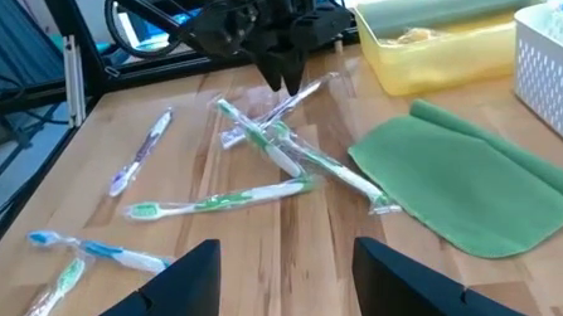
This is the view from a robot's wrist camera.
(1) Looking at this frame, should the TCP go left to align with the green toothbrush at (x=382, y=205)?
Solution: No
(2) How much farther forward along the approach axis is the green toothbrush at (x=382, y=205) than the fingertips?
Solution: 23.2 centimetres
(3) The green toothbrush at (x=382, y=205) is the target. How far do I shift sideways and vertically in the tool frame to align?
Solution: Right 10.0 centimetres / down 9.0 centimetres
